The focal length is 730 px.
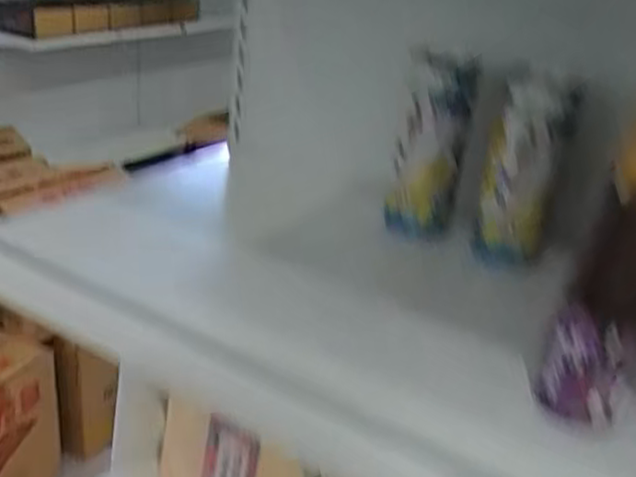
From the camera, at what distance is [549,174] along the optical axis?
50.6 cm

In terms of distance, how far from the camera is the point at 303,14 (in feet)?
2.634

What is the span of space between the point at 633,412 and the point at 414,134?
0.243 metres

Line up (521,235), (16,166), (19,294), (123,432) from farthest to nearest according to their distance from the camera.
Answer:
(16,166)
(123,432)
(521,235)
(19,294)

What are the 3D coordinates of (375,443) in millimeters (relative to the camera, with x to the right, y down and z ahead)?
(28, 101, 362)

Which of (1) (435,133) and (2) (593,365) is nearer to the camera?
(2) (593,365)

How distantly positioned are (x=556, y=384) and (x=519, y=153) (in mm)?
189

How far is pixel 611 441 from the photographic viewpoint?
1.206 feet

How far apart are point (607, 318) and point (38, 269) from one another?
32.9cm

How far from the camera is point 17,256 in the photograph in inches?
18.51

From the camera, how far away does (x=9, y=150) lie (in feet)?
7.101

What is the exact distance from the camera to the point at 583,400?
1.171 feet

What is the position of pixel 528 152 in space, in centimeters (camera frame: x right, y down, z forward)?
(14.1, -5.7, 49.8)

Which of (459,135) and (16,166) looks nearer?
(459,135)

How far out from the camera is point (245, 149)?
0.689 meters

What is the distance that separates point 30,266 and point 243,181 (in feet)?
1.062

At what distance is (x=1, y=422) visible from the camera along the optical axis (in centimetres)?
153.6

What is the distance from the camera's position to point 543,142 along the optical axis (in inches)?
19.38

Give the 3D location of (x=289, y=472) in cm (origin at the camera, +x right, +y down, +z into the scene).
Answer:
(-2.1, 17.6, 55.0)

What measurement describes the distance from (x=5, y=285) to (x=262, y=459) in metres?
0.230

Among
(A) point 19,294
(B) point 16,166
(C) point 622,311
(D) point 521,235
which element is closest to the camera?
(C) point 622,311

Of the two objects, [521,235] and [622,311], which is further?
[521,235]
